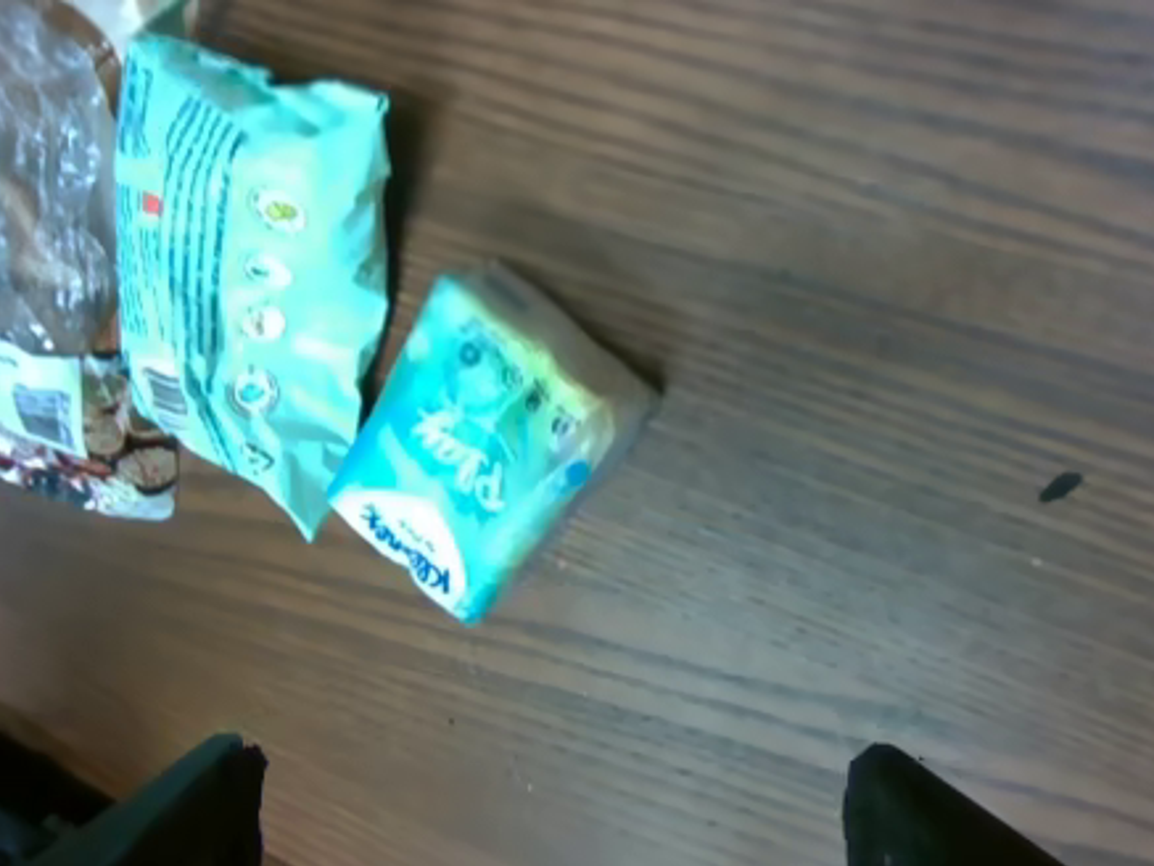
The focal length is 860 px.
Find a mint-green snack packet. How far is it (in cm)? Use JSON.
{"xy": [249, 167], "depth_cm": 17.4}
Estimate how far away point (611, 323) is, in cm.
19.6
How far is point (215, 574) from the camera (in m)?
0.289
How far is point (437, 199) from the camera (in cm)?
20.2
